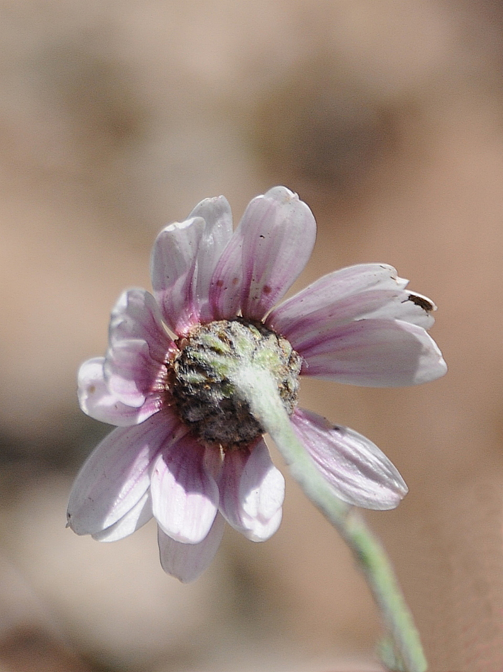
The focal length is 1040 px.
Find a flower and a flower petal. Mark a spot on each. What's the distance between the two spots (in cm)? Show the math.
Flower: pixel (202, 396), depth ≈ 8.0 cm
Flower petal: pixel (374, 354), depth ≈ 8.2 cm
Gap in the image plane ≈ 1.4 cm
Depth gap = 8.2 - 8.0 = 0.2 cm
Straight-line distance = sqrt(gap in the image plane^2 + depth gap^2) = sqrt(1.4^2 + 0.2^2) = 1.4 cm
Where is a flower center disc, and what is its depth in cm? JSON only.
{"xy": [216, 379], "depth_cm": 7.8}
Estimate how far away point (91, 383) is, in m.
0.071
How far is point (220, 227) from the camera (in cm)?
7.6
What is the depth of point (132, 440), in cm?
7.8
